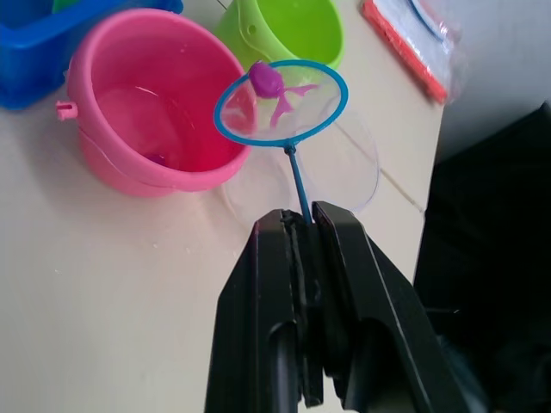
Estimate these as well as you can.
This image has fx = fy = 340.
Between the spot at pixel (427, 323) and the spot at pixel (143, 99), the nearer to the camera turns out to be the spot at pixel (427, 323).
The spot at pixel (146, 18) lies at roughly 21 centimeters from the camera.
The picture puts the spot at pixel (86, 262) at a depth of 24 centimeters.
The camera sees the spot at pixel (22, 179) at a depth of 23 centimeters.
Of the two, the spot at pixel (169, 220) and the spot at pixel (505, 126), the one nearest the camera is the spot at pixel (169, 220).
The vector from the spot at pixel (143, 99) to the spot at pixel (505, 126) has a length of 95 centimeters.
